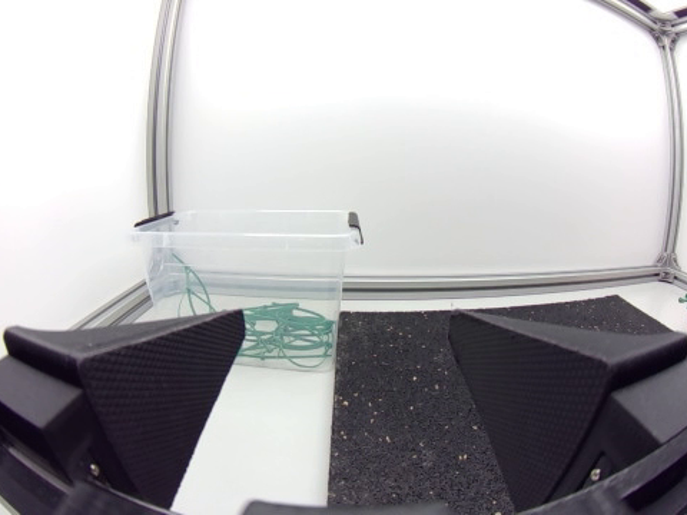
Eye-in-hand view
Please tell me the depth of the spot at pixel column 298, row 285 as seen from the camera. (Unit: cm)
34.3 cm
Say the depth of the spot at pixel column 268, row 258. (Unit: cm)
32.9 cm
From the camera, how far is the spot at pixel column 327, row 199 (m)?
0.610 m
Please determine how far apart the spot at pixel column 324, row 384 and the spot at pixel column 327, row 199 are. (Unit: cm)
36.0 cm
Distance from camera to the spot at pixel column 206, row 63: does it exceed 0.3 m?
yes
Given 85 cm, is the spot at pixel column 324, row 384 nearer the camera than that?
yes
